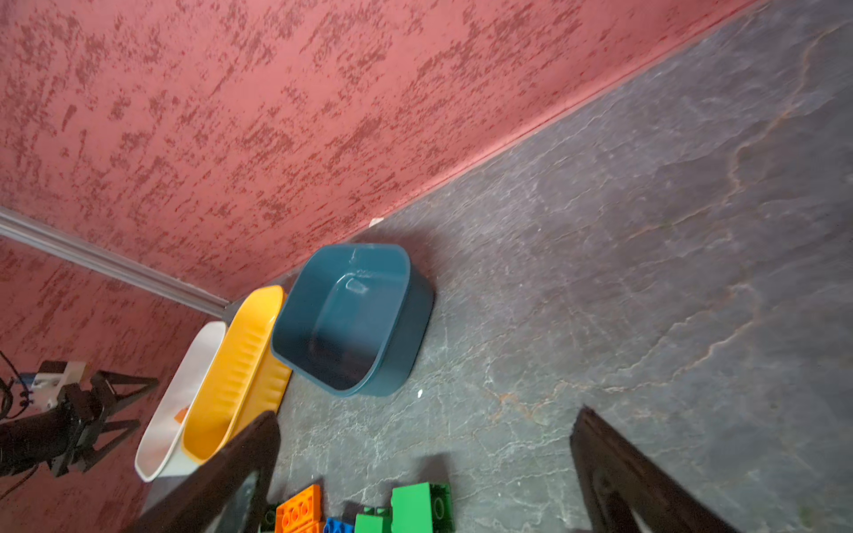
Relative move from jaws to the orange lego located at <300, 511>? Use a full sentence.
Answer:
The TCP reaches the orange lego located at <300, 511> after a tool-frame translation of 13.0 cm to the left, 29.2 cm down and 11.6 cm forward.
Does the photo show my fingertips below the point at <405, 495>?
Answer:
No.
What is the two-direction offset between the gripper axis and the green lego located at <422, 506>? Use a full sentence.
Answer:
Centering the claw on the green lego located at <422, 506> means moving it 0.3 cm to the right and 18.1 cm down.
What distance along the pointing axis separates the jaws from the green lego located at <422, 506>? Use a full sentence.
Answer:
The remaining forward travel before the fingers are even with the green lego located at <422, 506> is 6.7 cm.
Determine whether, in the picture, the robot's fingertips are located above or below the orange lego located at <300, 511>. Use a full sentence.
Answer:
In the picture, the robot's fingertips are above the orange lego located at <300, 511>.
